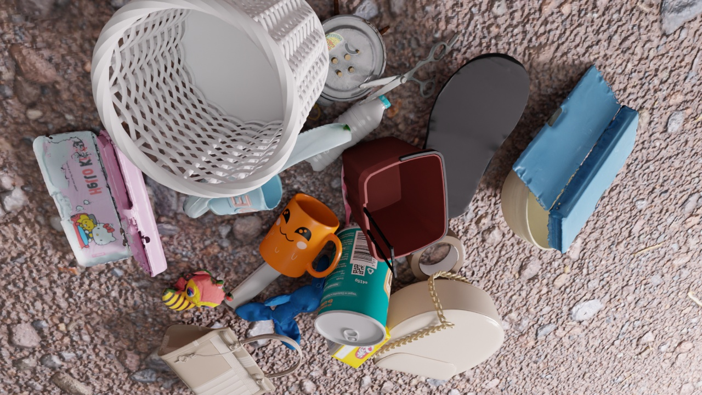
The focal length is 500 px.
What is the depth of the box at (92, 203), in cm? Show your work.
Edge pixels: (102, 131), (152, 276)
True span across the view ≈ 19.8 cm
Span in pixels = sqrt((152 - 102)^2 + (276 - 131)^2) = 153 px
Depth = focal length * true span / span in pixels = 500 * 19.8 / 153 = 64.7 cm
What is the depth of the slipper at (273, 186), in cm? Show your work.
Edge pixels: (189, 217), (350, 128)
True span across the view ≈ 23.3 cm
Span in pixels = sqrt((350 - 189)^2 + (217 - 128)^2) = 184 px
Depth = focal length * true span / span in pixels = 500 * 23.3 / 184 = 63.3 cm
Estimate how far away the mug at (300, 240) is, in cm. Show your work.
Edge pixels: (326, 205), (280, 273)
True span across the view ≈ 11.8 cm
Span in pixels = sqrt((326 - 280)^2 + (273 - 205)^2) = 82 px
Depth = focal length * true span / span in pixels = 500 * 11.8 / 82 = 72.0 cm
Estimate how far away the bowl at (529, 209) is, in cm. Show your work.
Edge pixels: (501, 190), (551, 248)
True span across the view ≈ 11.6 cm
Span in pixels = sqrt((551 - 501)^2 + (248 - 190)^2) = 77 px
Depth = focal length * true span / span in pixels = 500 * 11.6 / 77 = 75.3 cm
